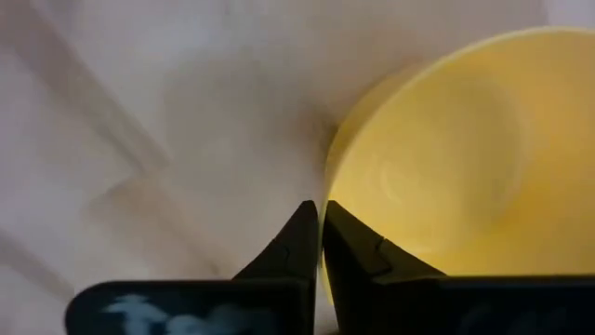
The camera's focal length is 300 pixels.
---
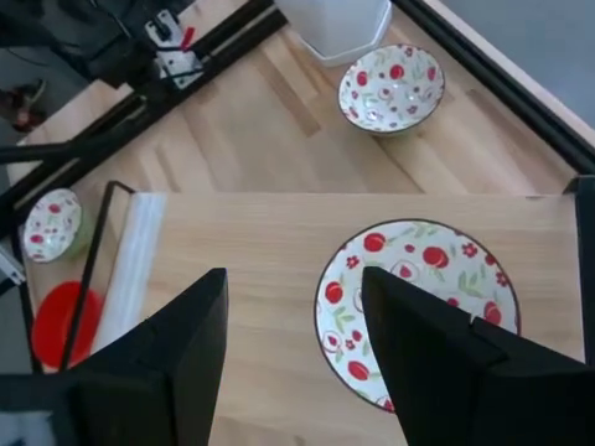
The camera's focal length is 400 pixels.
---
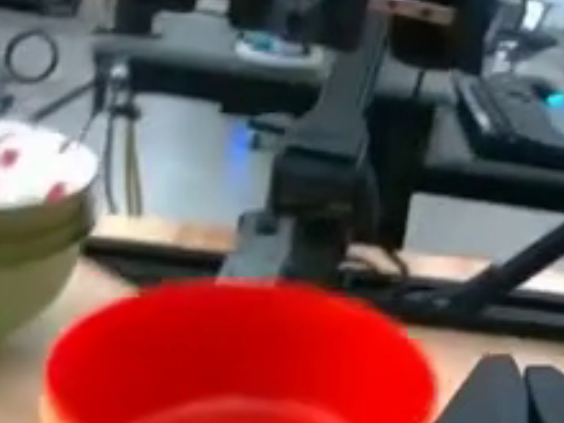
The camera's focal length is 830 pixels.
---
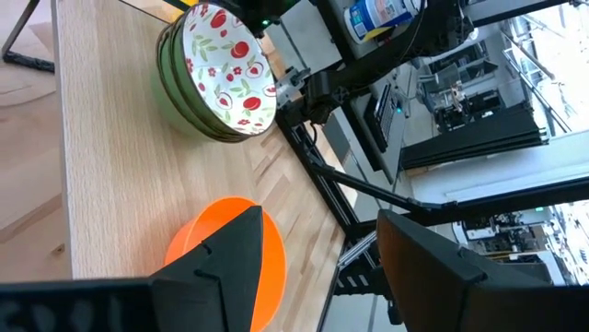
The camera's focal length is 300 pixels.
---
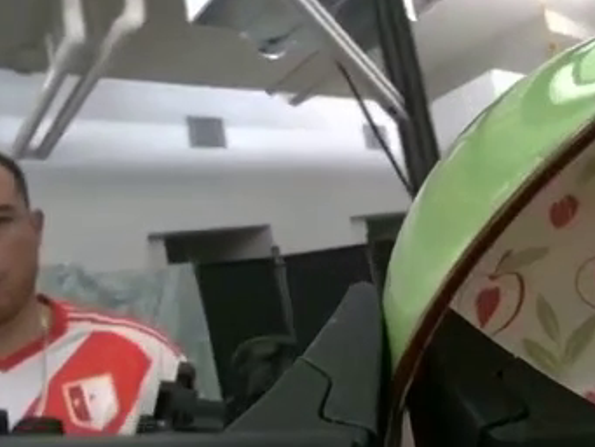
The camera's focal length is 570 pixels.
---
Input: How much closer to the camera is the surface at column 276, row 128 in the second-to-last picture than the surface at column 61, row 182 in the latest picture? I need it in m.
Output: 2.595 m
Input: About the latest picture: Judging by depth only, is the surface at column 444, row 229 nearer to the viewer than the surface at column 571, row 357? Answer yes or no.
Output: yes
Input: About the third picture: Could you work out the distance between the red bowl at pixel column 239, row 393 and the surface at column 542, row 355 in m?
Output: 0.485 m
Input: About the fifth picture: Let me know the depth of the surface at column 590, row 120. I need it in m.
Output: 0.069 m
